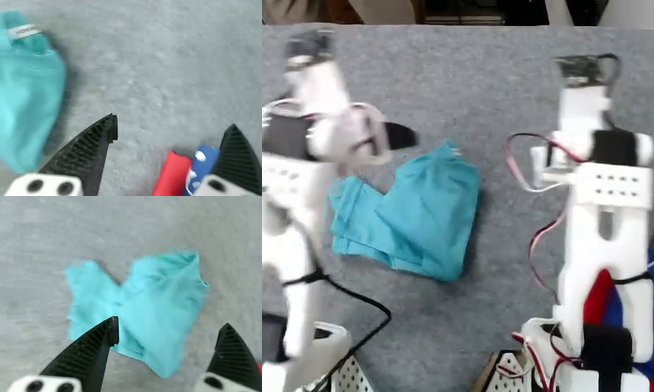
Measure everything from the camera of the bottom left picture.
Tell me the distance from the viewpoint to the turquoise shirt at 156,298.
Maybe 0.270 metres.
Tell me the distance from the viewpoint to the spot at 228,235.
Maybe 0.305 metres.
Tell me the distance from the viewpoint to the spot at 106,305.
Maybe 0.279 metres.
Tell me the distance from the viewpoint to the spot at 204,337.
Maybe 0.308 metres.
